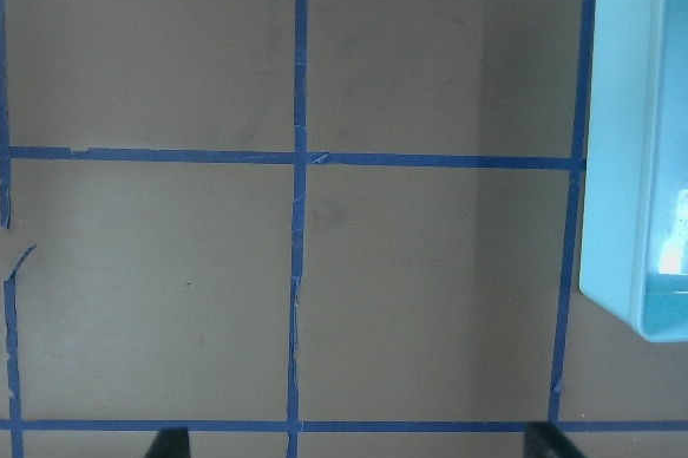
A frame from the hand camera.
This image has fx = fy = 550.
Query: Estimate how much forward motion is left before the fingertips come level with the teal bin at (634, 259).
[A] 93 millimeters
[B] 247 millimeters
[C] 57 millimeters
[D] 152 millimeters
Result: B
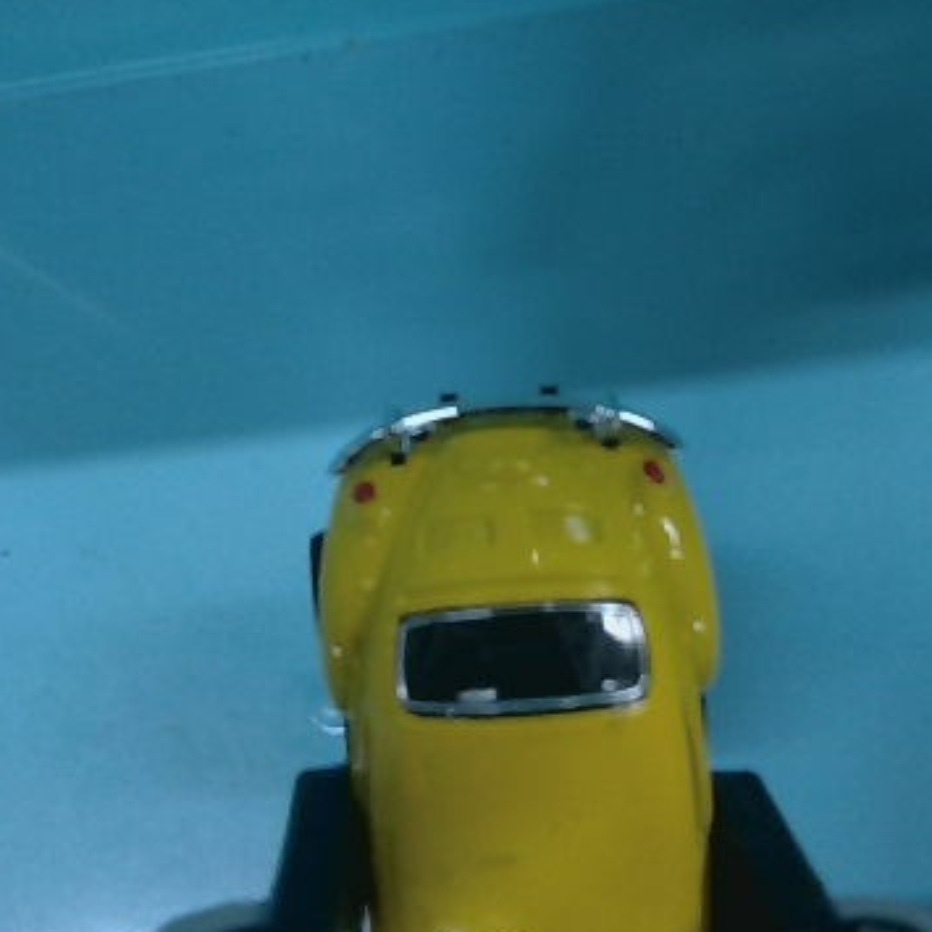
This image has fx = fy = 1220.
Query: Estimate how much forward motion is left before the fingertips come level with the teal bin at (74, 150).
[A] 47 millimeters
[B] 27 millimeters
[C] 15 millimeters
Result: A
